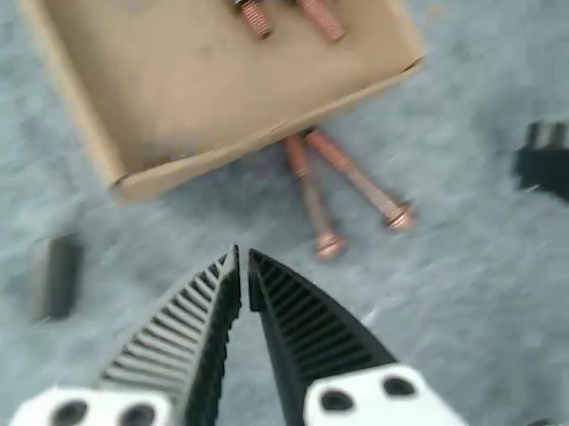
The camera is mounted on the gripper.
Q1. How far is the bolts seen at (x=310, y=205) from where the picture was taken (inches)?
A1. Around 8.0 inches.

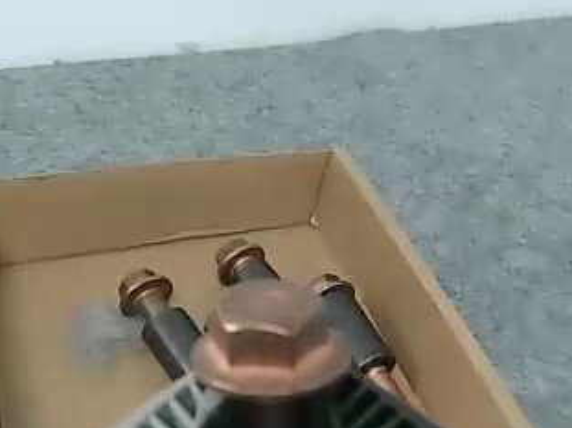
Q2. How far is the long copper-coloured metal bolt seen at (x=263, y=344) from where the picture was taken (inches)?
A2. Around 4.4 inches.

